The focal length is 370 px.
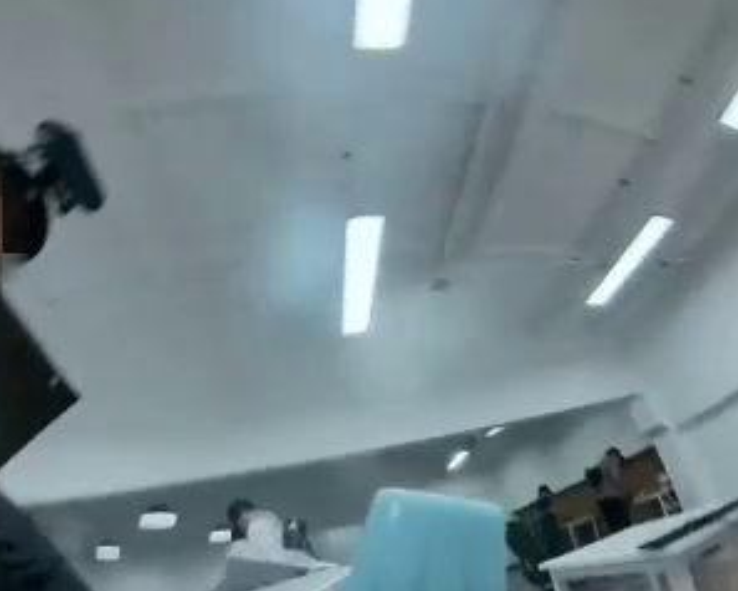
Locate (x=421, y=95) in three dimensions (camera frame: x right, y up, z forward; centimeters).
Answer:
(43.3, 173.9, 316.3)

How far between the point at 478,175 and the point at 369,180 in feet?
3.536

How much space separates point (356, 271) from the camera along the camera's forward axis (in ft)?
11.303

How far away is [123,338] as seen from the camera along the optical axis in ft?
14.208

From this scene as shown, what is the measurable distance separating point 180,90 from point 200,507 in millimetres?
5194

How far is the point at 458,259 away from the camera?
177.73 inches

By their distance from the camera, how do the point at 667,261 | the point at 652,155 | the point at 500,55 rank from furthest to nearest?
the point at 667,261 → the point at 652,155 → the point at 500,55

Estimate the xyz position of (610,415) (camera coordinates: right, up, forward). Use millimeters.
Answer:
(4411, -2033, 5843)

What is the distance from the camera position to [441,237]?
438.4cm

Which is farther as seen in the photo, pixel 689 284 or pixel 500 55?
pixel 689 284

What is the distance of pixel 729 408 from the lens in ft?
12.210

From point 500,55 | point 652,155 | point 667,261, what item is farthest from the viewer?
point 667,261

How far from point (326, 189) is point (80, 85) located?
7.562ft

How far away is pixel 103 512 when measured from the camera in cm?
439.9

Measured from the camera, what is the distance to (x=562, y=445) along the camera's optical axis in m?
5.669

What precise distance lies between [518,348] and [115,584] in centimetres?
724.5

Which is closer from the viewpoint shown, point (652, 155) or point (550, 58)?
point (550, 58)

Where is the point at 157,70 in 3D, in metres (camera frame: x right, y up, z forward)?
(-1.597, 1.791, 2.595)

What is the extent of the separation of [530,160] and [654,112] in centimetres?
148.8

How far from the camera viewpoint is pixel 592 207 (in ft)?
13.742

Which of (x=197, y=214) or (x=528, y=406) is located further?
(x=528, y=406)

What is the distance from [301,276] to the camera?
14.324 feet

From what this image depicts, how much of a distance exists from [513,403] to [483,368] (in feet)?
2.250
